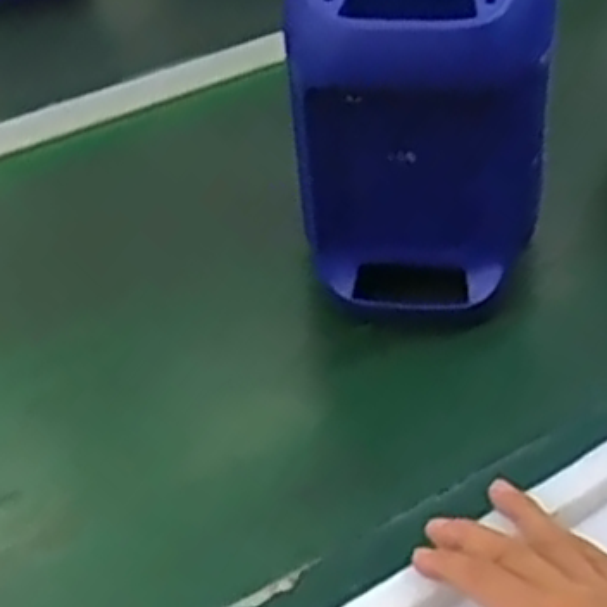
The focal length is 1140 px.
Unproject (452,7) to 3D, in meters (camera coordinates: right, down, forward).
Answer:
(0.088, -0.175, 0.662)

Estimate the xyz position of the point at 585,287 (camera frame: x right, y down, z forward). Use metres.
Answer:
(0.230, -0.013, 0.921)

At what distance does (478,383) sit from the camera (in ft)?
2.739

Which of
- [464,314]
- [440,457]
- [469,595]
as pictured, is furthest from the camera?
[440,457]

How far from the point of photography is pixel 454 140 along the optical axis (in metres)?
0.728

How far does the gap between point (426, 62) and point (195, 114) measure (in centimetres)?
23.7

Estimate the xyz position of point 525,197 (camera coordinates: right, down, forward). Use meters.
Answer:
(0.160, -0.076, 0.810)

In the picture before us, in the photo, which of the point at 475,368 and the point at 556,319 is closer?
the point at 475,368

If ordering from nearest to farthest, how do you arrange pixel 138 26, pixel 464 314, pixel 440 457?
pixel 464 314 → pixel 440 457 → pixel 138 26

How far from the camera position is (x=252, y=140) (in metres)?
0.853

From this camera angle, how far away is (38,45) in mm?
1192

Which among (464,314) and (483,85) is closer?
(483,85)

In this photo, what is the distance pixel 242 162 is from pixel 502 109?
228 mm

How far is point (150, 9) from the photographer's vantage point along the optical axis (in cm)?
146.7

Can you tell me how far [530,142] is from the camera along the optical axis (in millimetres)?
775

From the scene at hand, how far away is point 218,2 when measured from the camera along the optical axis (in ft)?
5.267

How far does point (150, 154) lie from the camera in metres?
0.877

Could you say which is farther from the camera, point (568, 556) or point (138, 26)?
point (138, 26)

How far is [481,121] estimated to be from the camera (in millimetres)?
722

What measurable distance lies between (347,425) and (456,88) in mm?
296

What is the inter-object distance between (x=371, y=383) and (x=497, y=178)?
0.185m

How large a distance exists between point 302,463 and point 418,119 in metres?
0.314

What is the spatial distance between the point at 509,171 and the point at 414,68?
0.135 metres
